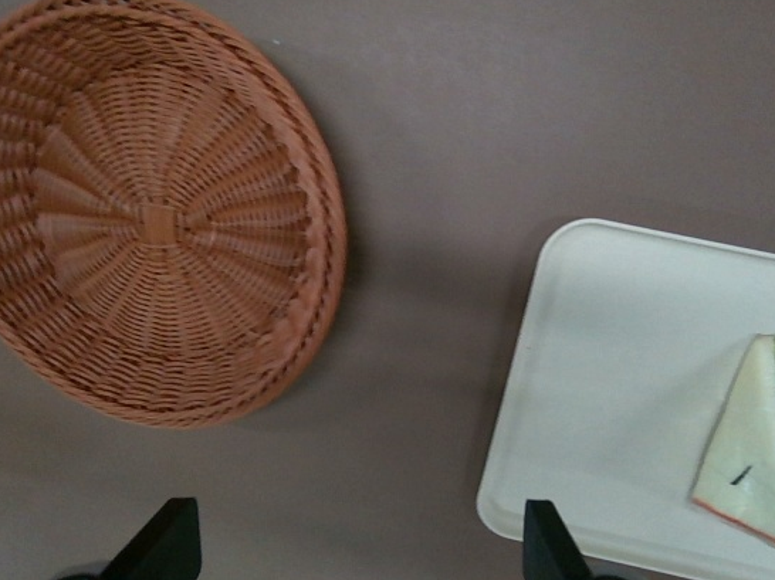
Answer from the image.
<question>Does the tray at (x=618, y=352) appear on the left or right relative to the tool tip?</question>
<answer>right</answer>
